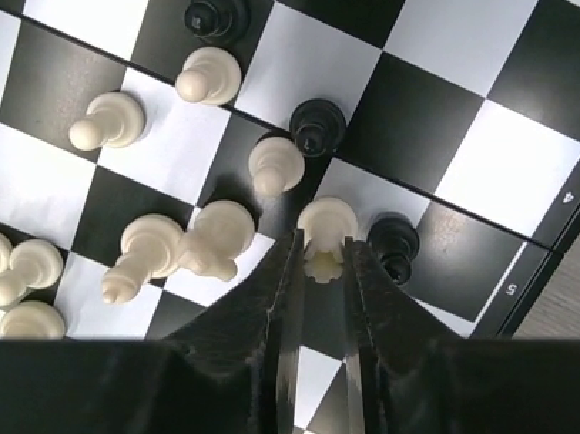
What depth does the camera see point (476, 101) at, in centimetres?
~14.8 centimetres.
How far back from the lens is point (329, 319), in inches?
~7.1 inches.
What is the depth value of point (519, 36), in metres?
~0.140 metres.
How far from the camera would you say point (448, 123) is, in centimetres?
~15.1 centimetres.
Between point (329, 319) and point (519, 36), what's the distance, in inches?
~4.0 inches.
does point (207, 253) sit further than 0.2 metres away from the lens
No.
